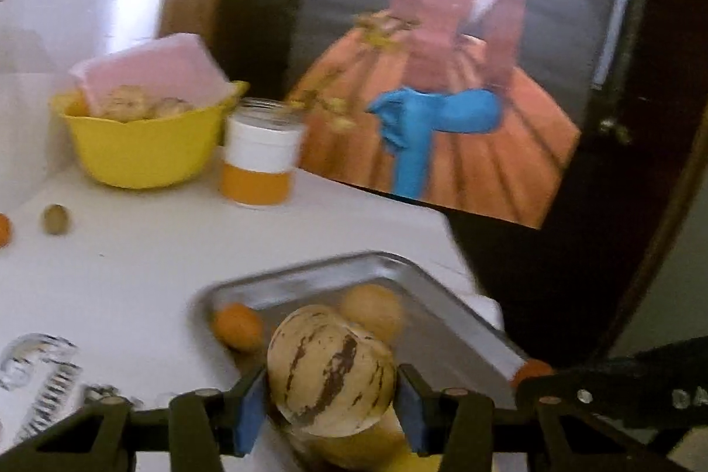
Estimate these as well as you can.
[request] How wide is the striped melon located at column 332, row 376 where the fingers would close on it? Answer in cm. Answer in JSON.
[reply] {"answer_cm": 4.3}
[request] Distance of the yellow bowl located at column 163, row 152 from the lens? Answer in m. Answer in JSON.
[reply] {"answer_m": 0.396}
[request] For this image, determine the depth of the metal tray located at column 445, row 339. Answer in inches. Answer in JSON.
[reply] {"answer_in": 12.9}
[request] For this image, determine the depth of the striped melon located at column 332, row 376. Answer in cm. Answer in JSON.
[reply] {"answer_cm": 12.8}
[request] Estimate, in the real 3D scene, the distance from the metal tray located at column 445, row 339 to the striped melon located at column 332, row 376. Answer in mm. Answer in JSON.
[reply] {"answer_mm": 219}
